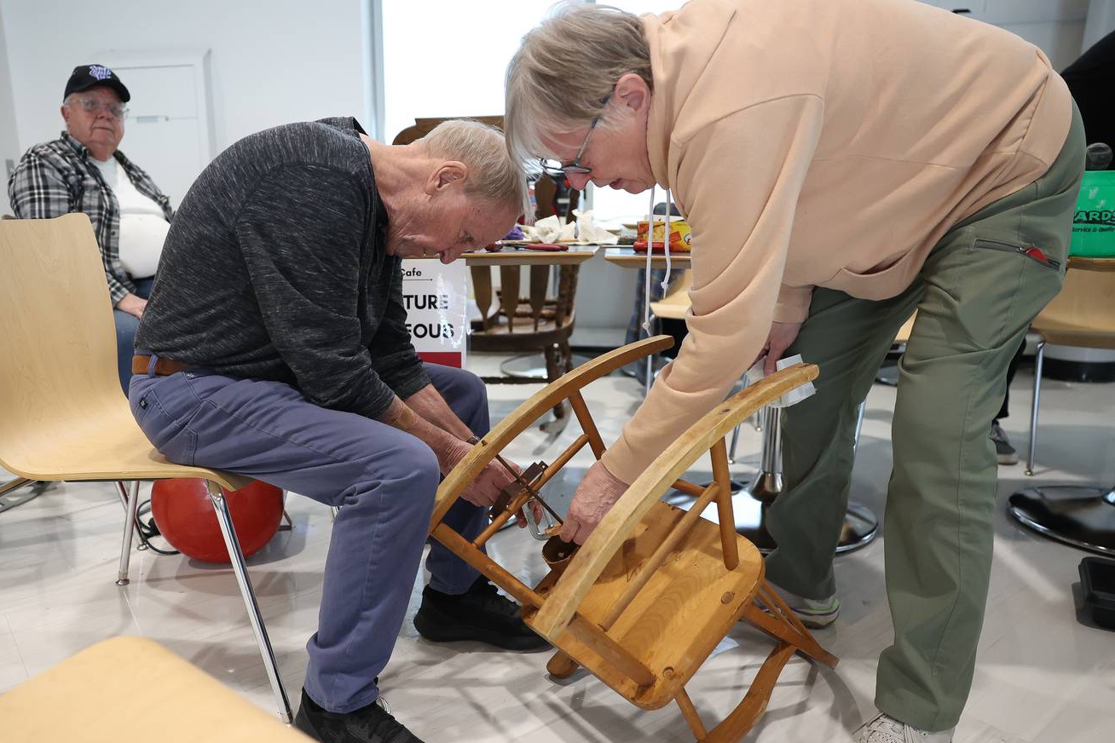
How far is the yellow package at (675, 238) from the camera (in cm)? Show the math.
Edge pixels: (633, 244), (691, 243)
Real span ~ 19.1 cm
Apparent span = sqrt((691 - 633)**2 + (244 - 243)**2) = 58 px
Focal length ~ 810 px
Depth = focal length * real span / apparent span = 810 * 19.1 / 58 = 266.7 cm
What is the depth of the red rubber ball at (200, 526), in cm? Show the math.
Edge pixels: (151, 512), (283, 517)
Real span ~ 33.7 cm
Apparent span = sqrt((283 - 151)**2 + (517 - 512)**2) = 132 px
Depth = focal length * real span / apparent span = 810 * 33.7 / 132 = 206.8 cm
